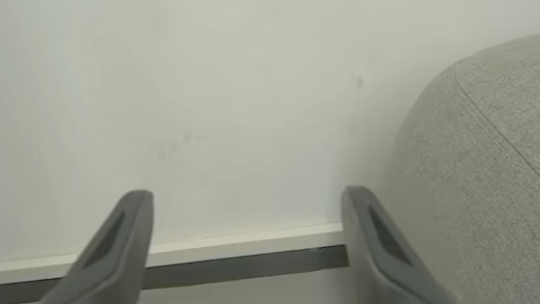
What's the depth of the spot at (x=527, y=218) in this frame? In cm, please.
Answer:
It's roughly 21.4 centimetres from the lens.
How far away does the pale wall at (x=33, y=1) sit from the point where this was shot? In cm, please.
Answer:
Estimated at 40.7 centimetres.
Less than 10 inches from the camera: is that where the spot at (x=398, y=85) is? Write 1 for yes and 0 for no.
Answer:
0
